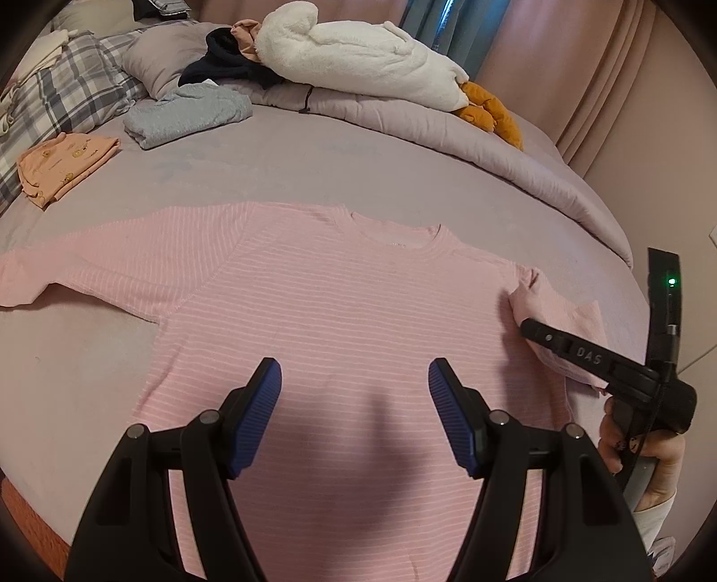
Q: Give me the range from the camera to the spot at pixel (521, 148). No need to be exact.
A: 66 centimeters
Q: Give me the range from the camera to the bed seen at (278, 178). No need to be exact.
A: 32 centimeters
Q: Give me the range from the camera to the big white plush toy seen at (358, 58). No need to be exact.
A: 38 centimeters
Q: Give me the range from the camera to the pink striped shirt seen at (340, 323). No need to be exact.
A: 21 centimeters
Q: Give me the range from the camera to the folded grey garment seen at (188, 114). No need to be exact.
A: 34 centimeters
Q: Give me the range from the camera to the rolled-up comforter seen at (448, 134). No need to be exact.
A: 49 centimeters
